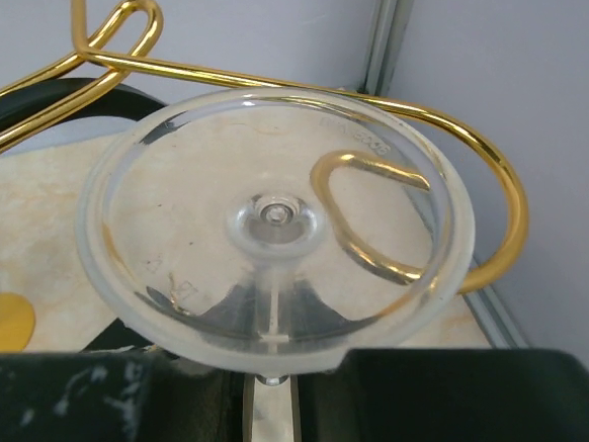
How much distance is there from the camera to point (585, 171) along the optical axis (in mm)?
295

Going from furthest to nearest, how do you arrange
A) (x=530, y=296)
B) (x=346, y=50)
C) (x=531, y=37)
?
(x=346, y=50) > (x=530, y=296) > (x=531, y=37)

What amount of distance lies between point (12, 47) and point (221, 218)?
422mm

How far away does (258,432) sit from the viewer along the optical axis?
0.305 m

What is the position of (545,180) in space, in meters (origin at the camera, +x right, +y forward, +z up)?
(0.208, 0.330, 0.033)

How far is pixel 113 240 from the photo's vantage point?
0.343 feet

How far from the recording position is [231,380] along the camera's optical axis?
0.060 metres

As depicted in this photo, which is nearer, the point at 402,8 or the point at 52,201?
the point at 52,201

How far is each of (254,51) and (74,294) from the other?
13.32 inches

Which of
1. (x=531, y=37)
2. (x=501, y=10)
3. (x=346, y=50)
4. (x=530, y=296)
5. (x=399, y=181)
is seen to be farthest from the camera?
(x=346, y=50)

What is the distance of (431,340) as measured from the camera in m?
0.350

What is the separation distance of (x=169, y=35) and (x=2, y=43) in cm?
16.4

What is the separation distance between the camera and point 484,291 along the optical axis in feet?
1.296

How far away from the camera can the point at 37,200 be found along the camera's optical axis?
0.422m

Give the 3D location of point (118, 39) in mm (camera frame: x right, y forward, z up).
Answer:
(-189, 421, 195)

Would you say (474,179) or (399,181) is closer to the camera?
(399,181)

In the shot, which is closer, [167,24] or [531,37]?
[531,37]

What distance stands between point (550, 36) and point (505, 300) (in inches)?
9.50

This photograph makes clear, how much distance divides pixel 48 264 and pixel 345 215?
0.368 meters

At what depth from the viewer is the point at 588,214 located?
0.299 m

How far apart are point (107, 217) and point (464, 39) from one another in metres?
0.392

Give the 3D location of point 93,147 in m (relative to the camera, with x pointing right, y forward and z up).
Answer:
(-0.240, 0.467, 0.088)

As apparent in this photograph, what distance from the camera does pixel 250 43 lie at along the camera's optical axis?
0.472 metres
